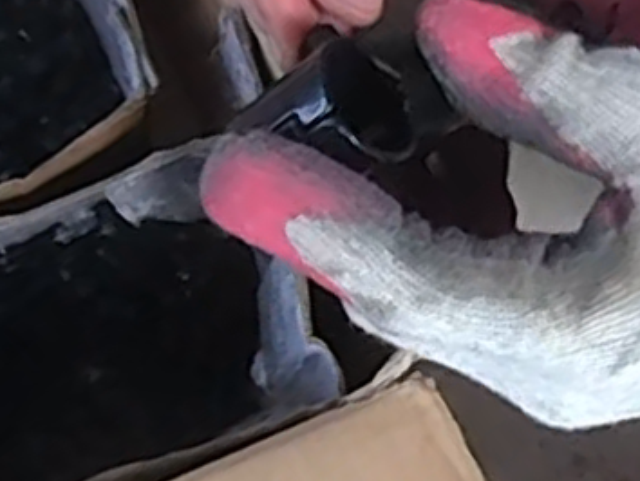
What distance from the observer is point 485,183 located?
30.1 cm

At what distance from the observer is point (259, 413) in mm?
441

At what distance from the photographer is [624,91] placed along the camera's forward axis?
25.1cm

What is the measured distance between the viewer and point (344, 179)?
22.2 cm

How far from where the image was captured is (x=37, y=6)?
1.609ft

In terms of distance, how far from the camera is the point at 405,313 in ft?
0.723

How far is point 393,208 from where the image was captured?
22.2cm

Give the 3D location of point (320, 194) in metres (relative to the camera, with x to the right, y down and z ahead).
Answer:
(0.000, -0.009, 0.221)

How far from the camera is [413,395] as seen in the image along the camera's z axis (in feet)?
1.106

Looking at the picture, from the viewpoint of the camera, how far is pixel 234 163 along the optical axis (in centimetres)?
22.5

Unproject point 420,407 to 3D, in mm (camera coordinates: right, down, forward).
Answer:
(31, 52, 337)

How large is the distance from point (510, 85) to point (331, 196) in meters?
0.059

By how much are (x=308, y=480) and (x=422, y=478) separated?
0.115 ft

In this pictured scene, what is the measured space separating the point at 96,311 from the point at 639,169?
0.830 feet

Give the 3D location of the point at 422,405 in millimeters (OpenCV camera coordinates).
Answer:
(31, 51, 337)
